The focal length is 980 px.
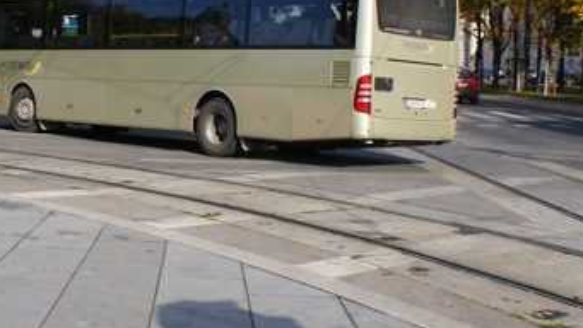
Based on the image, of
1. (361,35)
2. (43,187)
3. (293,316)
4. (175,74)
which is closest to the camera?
(293,316)

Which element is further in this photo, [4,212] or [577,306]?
[4,212]

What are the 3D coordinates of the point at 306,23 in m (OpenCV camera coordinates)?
(0.24, -2.22, 15.43)

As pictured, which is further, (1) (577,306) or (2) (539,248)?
(2) (539,248)

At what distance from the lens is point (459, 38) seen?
16470 millimetres

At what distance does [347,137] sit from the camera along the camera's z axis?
14.8m

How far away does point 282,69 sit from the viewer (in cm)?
1570

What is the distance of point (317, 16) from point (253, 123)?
2142mm

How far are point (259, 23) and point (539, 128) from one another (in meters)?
13.3

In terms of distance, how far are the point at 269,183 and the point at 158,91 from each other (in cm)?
541

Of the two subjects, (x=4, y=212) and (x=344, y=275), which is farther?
(x=4, y=212)

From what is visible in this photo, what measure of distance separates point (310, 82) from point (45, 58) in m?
7.33

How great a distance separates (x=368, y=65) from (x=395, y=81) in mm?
673

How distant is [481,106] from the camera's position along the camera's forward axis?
139ft

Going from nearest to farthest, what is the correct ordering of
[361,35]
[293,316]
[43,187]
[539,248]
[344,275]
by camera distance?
1. [293,316]
2. [344,275]
3. [539,248]
4. [43,187]
5. [361,35]

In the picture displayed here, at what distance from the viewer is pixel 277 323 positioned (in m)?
5.87

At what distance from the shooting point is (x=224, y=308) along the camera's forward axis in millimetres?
6146

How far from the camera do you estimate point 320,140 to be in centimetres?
1534

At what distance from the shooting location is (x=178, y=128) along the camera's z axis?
57.1 feet

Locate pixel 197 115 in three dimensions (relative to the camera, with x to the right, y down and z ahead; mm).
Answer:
(-1653, -855, 17136)

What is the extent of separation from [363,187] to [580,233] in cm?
372

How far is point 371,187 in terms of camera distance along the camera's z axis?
13191 millimetres

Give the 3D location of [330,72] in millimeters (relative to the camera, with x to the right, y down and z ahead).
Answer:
(592, -1397, 14989)
